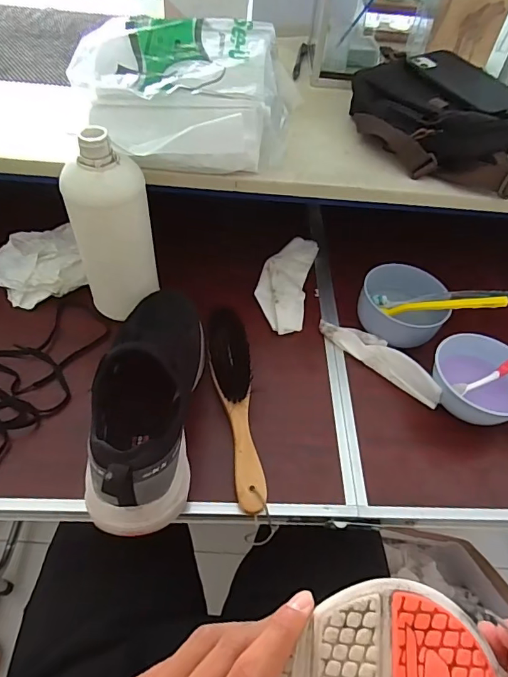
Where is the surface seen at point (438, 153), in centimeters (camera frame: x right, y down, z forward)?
(21.6, -21.6, 52.8)

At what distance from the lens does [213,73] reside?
473 mm

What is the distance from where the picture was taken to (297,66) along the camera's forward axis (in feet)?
2.362

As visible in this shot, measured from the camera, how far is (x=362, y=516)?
43.8cm

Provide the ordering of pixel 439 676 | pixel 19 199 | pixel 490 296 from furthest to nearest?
pixel 19 199 > pixel 490 296 > pixel 439 676

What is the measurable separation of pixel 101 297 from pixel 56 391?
0.124 metres

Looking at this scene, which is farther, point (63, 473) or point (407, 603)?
point (63, 473)

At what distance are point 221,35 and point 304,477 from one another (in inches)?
20.29

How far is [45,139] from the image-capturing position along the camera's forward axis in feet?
1.789

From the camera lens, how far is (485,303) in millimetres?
541

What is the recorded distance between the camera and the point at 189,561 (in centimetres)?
55.4

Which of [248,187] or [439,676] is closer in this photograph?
[439,676]

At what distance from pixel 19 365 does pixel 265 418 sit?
0.953ft

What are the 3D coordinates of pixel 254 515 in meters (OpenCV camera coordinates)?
(0.001, 0.169, 0.429)

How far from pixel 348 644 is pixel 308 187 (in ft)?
1.464

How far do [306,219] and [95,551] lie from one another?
54.2cm

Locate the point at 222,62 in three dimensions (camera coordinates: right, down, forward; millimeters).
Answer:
(-35, -301, 492)

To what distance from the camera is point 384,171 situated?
21.75 inches

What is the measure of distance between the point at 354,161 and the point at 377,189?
0.061 meters

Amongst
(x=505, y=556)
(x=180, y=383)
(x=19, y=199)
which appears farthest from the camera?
(x=505, y=556)

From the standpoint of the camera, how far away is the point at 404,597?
21.7 cm

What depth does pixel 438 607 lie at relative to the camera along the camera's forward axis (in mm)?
214
